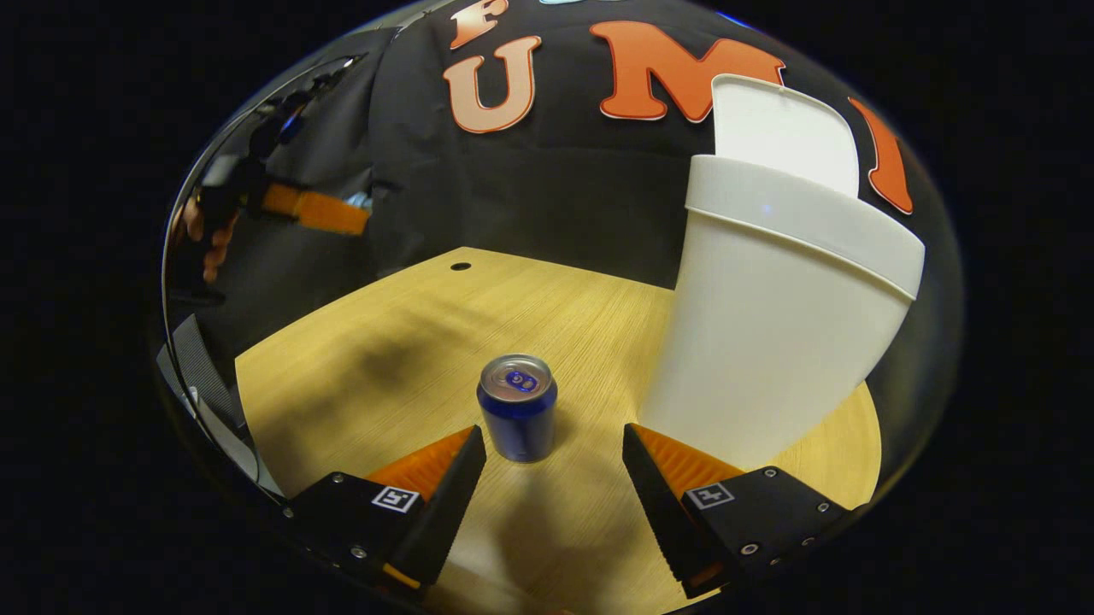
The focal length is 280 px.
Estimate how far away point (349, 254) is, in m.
0.643
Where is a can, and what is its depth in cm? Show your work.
Pixel: (518, 387)
Endpoints: (480, 404), (553, 411)
Apparent size = sqrt((553 - 480)^2 + (411 - 404)^2) = 73 px
True size: about 4.9 cm
Depth = focal length * true size / apparent size = 280 * 4.9 / 73 = 18.8 cm
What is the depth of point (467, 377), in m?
0.318
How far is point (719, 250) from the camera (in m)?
0.131
